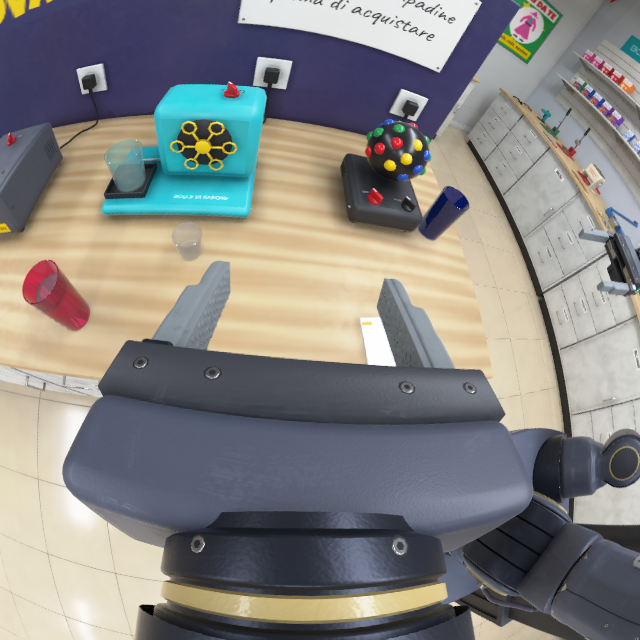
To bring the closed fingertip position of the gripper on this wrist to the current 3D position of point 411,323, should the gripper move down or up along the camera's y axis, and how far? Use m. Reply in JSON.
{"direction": "down", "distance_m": 0.021}

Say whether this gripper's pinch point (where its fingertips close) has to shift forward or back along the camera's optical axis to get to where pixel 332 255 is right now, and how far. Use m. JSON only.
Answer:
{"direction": "forward", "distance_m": 0.374}

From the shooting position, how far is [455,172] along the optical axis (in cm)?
240.7

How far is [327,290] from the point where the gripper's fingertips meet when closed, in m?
0.346

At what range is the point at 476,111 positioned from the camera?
2644 millimetres

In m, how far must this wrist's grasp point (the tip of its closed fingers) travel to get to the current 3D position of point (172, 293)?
0.355

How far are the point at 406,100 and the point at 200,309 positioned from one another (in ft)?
2.652

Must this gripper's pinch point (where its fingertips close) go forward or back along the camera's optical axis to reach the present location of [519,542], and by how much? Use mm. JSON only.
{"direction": "forward", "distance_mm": 28}

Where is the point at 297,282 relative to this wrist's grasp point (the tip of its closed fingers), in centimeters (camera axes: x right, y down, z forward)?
(-3.1, -4.4, 33.5)

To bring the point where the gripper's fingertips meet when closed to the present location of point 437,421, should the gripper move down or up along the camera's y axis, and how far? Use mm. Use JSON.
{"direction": "down", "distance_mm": 45}

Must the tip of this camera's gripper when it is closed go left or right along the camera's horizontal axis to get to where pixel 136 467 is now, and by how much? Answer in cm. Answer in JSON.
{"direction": "left", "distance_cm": 2.8}

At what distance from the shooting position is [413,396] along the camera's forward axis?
0.237 ft

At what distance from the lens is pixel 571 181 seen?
1.547m

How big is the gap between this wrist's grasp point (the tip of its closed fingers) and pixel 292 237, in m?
0.392

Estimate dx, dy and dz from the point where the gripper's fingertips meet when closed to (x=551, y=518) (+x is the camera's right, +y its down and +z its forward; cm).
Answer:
(24.6, 22.4, 2.4)

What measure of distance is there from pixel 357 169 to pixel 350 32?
0.352 meters

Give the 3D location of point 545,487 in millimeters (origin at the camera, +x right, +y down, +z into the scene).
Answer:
(460, 341, 406)

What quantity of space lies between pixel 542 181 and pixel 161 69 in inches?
108.49

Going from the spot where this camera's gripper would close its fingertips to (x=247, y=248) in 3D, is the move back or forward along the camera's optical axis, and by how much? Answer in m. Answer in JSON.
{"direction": "forward", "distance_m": 0.334}

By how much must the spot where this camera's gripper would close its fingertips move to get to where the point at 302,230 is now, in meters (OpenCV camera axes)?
(-0.025, -0.150, 0.378)
